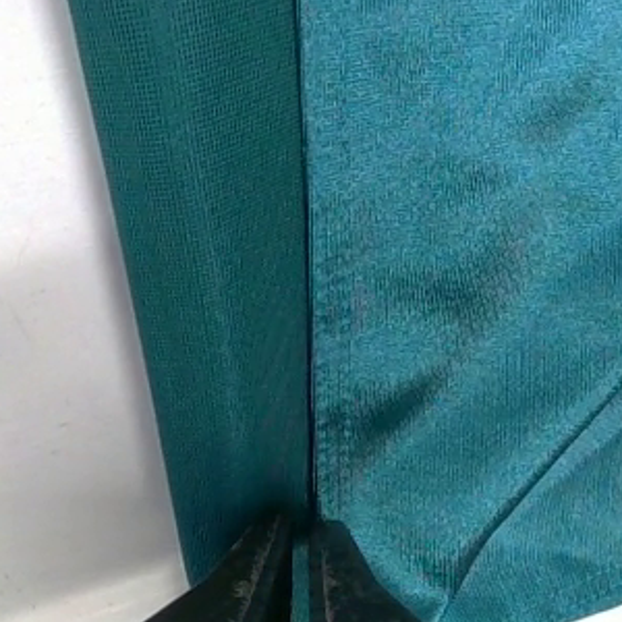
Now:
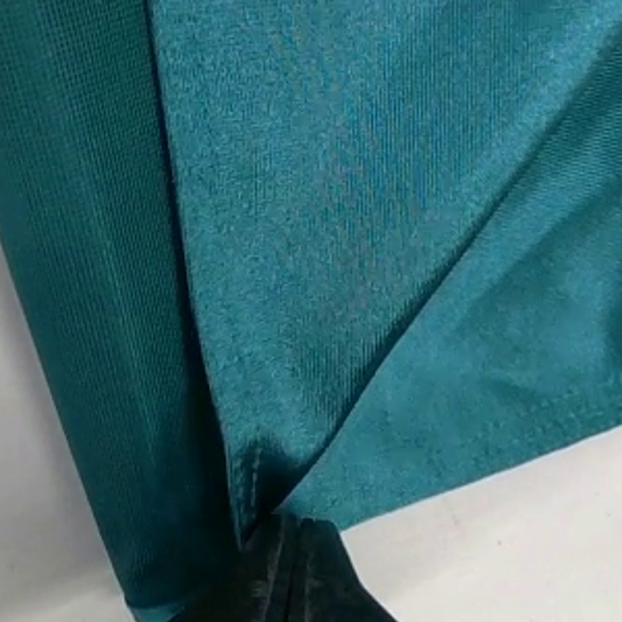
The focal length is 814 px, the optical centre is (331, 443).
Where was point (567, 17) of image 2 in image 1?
out of view
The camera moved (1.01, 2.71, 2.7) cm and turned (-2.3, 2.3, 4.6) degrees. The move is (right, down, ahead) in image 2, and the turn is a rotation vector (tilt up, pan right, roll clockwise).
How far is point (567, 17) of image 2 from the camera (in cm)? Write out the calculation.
Same point in image 1: out of view, so can't triangulate
Depth ≈ 12.8 cm
